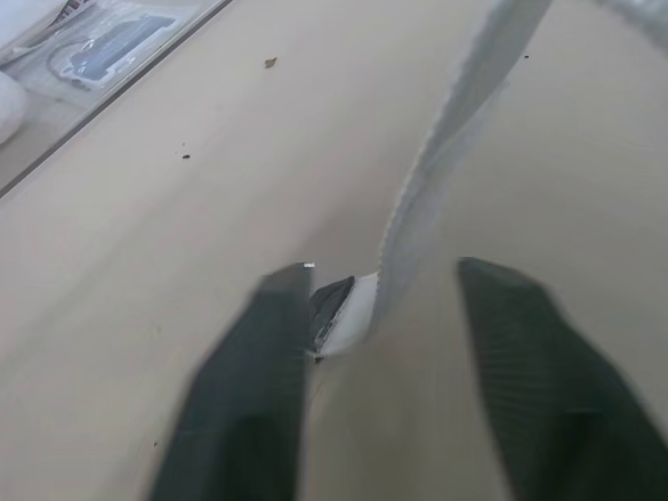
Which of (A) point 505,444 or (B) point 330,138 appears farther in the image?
(B) point 330,138

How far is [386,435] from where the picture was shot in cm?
8.1

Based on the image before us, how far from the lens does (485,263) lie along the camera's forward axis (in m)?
0.090

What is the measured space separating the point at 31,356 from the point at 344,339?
12.1cm

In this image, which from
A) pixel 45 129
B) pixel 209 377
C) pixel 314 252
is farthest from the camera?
pixel 45 129

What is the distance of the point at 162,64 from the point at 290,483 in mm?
289

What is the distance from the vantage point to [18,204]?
0.228m

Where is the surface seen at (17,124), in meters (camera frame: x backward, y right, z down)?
(-0.227, -0.158, -0.063)

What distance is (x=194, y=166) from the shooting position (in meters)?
0.203

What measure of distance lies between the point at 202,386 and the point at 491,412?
48mm

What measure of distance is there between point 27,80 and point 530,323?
0.317 metres

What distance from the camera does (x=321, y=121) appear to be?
193 millimetres

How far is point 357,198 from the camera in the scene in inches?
6.03

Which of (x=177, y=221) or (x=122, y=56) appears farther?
(x=122, y=56)

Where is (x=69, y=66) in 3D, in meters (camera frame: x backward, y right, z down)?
(-0.279, -0.163, -0.113)

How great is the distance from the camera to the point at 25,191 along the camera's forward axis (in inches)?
9.25

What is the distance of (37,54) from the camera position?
0.294m

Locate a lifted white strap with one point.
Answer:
(439, 177)
